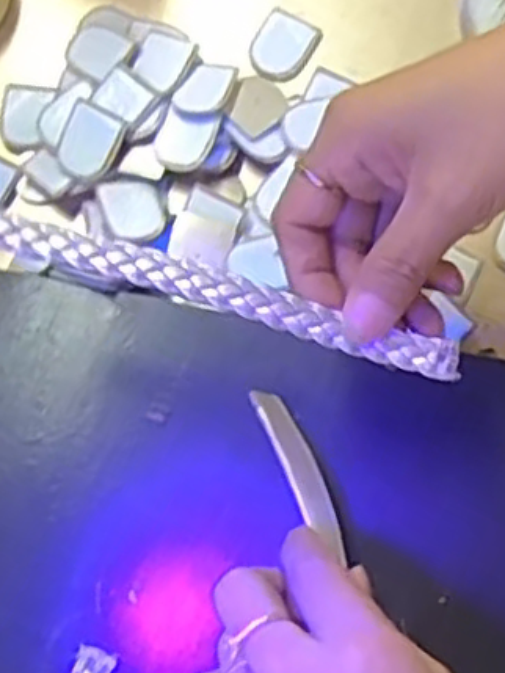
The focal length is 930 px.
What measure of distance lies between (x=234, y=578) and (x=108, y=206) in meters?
0.19

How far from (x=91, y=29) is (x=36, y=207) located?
86 mm

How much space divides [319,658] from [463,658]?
116 millimetres

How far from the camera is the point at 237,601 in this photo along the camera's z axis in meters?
0.29

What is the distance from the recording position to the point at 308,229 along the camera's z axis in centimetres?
32.0

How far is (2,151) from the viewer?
0.44 meters

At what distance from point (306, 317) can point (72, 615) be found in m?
0.15

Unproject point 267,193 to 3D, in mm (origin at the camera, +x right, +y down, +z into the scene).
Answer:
(8, -63, 424)

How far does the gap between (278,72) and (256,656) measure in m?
0.27

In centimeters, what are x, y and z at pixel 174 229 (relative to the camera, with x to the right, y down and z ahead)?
(-3.3, -4.5, 41.2)

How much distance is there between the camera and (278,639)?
277mm

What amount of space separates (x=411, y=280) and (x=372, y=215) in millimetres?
37

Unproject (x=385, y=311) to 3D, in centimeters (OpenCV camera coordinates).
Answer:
(4.5, -0.8, 31.0)

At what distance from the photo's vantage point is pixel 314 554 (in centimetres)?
30.1

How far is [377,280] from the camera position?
0.30 metres

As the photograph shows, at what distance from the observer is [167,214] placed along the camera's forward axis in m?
0.42

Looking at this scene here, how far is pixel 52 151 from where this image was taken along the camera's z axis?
0.43 m

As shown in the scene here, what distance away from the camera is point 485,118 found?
289 millimetres
